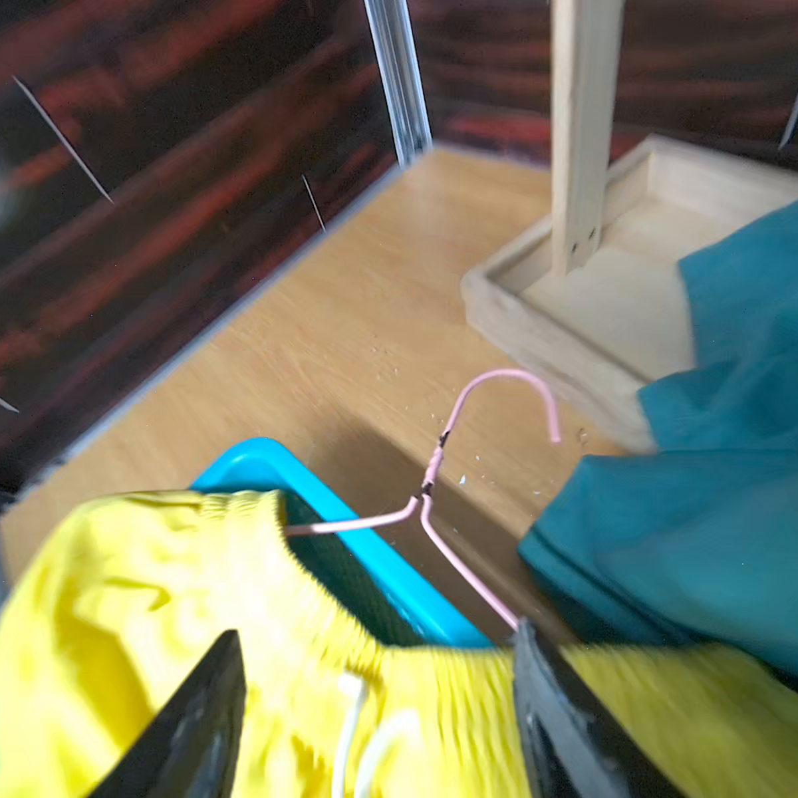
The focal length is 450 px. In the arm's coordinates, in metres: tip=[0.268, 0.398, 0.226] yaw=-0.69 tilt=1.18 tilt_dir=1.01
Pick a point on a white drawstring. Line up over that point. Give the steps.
White drawstring: pixel (401, 724)
Going straight down, the gripper lands at: (443, 713)
Offset right in the picture ~ -0.017 m
Offset up in the picture ~ -0.003 m
Picture right, in the arm's axes = (cos(yaw), sin(yaw)) = (cos(-0.69), sin(-0.69)) = (0.771, -0.637)
Picture up, in the arm's axes = (-sin(yaw), cos(yaw)) = (0.637, 0.771)
Move = offset right * picture right + offset up * picture up = -0.017 * (0.771, -0.637) + (-0.003) * (0.637, 0.771) = (-0.015, 0.009) m
Target = tip + move = (0.268, 0.398) + (-0.015, 0.009) = (0.253, 0.407) m
Distance to move = sqrt((-0.015)**2 + 0.009**2) = 0.017 m
Lined up to begin with (within 0.02 m)? 0.017 < 0.02, so yes
